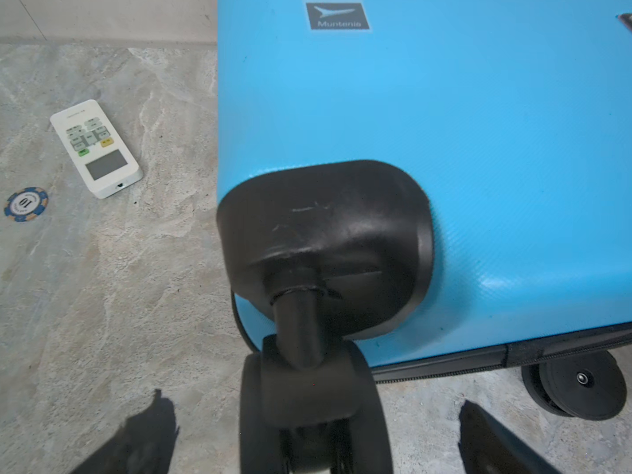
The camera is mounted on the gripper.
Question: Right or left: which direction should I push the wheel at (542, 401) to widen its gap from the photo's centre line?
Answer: right

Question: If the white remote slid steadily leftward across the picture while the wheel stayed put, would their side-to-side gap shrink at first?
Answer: no

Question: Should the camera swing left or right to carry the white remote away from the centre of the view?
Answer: right

